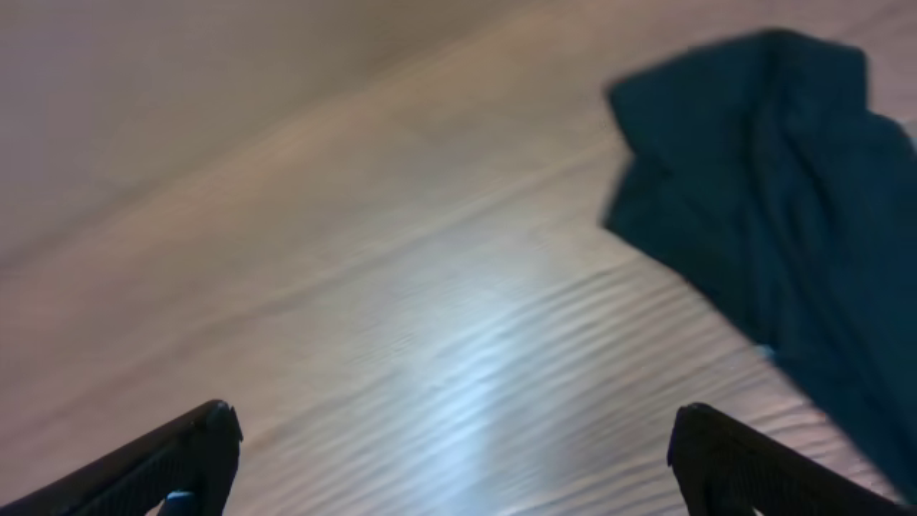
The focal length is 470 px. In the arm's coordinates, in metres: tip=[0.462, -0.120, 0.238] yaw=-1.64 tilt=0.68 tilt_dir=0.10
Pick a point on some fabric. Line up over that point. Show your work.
Fabric: pixel (765, 199)
Where the gripper would land: (501, 388)
Gap right in the picture ≈ 0.189 m
Gap up in the picture ≈ 0.129 m
Picture right, in the arm's axes = (cos(yaw), sin(yaw)) = (cos(-1.64), sin(-1.64)) = (-0.069, -0.998)
Picture up, in the arm's axes = (-sin(yaw), cos(yaw)) = (0.998, -0.069)
Move = gap right * picture right + gap up * picture up = 0.189 * (-0.069, -0.998) + 0.129 * (0.998, -0.069) = (0.116, -0.198) m
Goal = tip + move = (0.462, -0.120) + (0.116, -0.198) = (0.578, -0.318) m
Length of the move = sqrt(0.116^2 + (-0.198)^2) = 0.229 m
Lined up before the move (within 0.02 m)? 0.229 >= 0.02, so no
